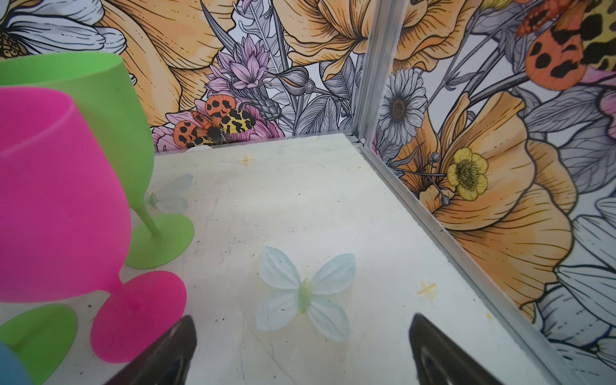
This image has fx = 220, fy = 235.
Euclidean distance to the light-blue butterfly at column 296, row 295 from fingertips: 12.1cm.
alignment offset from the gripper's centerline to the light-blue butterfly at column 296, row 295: 0.3cm left, then 8.2cm down.
